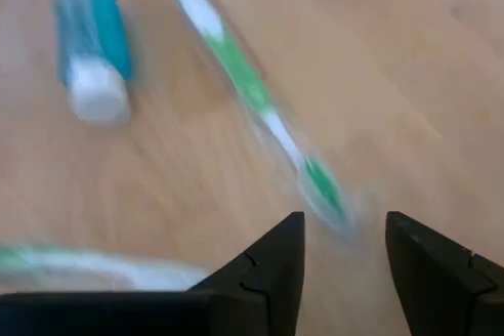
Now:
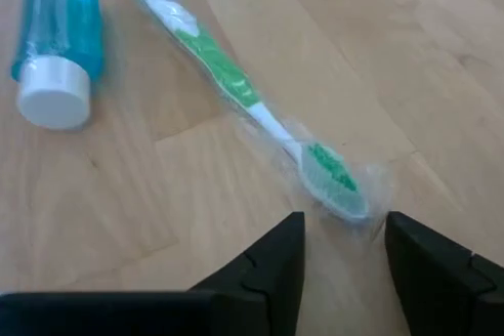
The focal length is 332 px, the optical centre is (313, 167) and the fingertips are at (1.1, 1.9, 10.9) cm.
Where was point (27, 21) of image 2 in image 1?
[62, 27]
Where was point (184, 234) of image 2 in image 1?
[220, 201]
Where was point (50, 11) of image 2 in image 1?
[81, 21]
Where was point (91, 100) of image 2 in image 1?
[128, 97]
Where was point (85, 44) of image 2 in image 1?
[114, 48]
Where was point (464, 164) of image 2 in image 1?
[461, 121]
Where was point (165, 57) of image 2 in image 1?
[183, 46]
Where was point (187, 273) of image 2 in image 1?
[226, 235]
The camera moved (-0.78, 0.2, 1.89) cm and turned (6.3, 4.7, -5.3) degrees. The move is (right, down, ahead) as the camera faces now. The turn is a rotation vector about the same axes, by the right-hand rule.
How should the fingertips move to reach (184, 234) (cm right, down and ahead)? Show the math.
Match in image 1: (220, 201)
Lens distortion: small
Corrected for the turn = (220, 201) rotated by (-6.3, -4.7, 5.3) degrees = (183, 229)
Shift in y = 229 − 234 = -5 px, too small to triangulate
Depth ≈ 11.5 cm
Right of the camera = (x − centre x) × depth / focal length = (184 − 313) × 11.5 / 332 = -4.5 cm
Down from the camera = (y − centre y) × depth / focal length = (234 − 167) × 11.5 / 332 = 2.3 cm
From the fingertips = (right, down, depth) − fingertips = (-4.5, 2.3, 11.5) − (1.1, 1.9, 10.9) = (-5.6, 0.4, 0.6) cm
Is that point where the fingertips would close? no
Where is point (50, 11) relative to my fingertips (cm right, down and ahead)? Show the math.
Match in image 1: (81, 21)
Lens distortion: small
Corrected for the turn = (81, 21) rotated by (-6.3, -4.7, 5.3) degrees = (63, 33)
Shift in y = 33 − 11 = 22 px
Pixels from centre = 33 − 167 = -134 px
Depth = (focal length × move down − pixels from centre × move ahead) / shift = (332 × 0.2 − (-134) × 1.89) / 22 = (66.4 − (-253.26)) / 22 = 319.66 / 22 = 14.5 cm
Right of the camera = (x − centre x) × depth / focal length = (50 − 313) × 14.5 / 332 = -11.5 cm
Down from the camera = (y − centre y) × depth / focal length = (11 − 167) × 14.5 / 332 = -6.8 cm
From the fingertips = (right, down, depth) − fingertips = (-11.5, -6.8, 14.5) − (1.1, 1.9, 10.9) = (-12.6, -8.7, 3.6) cm
Is that point where the fingertips would close? no
